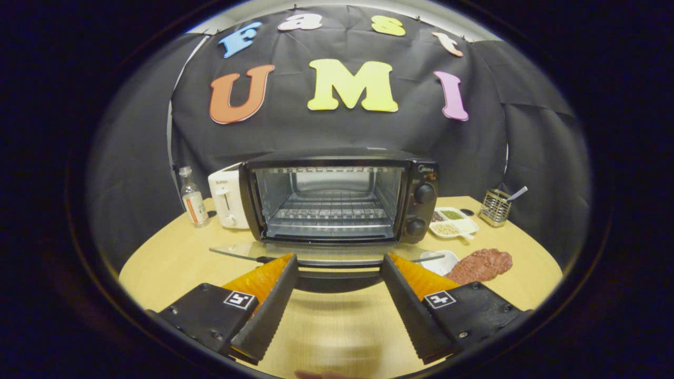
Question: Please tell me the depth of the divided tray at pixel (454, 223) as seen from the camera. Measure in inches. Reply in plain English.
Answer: The distance from the camera to the divided tray at pixel (454, 223) is 14.9 inches.

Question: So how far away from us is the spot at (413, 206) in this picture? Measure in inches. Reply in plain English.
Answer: The camera is separated from the spot at (413, 206) by 10.9 inches.

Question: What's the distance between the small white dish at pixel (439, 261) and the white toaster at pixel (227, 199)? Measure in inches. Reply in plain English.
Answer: Measured point to point, the small white dish at pixel (439, 261) and the white toaster at pixel (227, 199) are 18.3 inches apart.

